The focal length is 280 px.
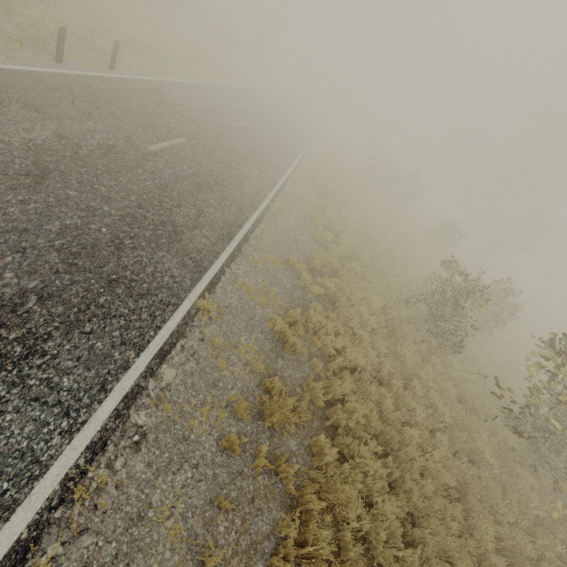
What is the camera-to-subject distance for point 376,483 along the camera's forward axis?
18.7 ft

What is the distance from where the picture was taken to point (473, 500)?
659cm

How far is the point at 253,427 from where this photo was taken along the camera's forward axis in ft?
16.4

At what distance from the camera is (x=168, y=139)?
9.54 meters

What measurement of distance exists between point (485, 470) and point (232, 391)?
27.0ft

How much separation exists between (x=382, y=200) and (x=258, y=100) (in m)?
13.3

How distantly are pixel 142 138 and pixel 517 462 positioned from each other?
15.9 m

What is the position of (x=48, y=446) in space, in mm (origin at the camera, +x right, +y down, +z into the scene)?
(-2685, 1856, 3236)

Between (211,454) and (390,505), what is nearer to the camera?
(211,454)

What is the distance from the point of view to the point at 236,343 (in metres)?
5.89

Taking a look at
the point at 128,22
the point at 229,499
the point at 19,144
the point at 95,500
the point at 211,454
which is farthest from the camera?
the point at 128,22

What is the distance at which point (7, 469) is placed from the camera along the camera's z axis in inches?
116

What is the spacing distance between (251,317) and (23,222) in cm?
446

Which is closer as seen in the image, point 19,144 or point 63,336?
point 63,336

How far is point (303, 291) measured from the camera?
8766 mm

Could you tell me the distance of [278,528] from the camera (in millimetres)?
4176

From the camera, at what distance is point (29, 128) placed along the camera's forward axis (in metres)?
6.19

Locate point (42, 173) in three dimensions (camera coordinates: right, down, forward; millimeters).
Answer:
(-4729, -2169, 5574)

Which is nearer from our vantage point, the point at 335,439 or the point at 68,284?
the point at 68,284

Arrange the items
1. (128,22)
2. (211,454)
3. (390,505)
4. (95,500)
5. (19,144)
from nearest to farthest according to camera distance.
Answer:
(95,500), (211,454), (390,505), (19,144), (128,22)
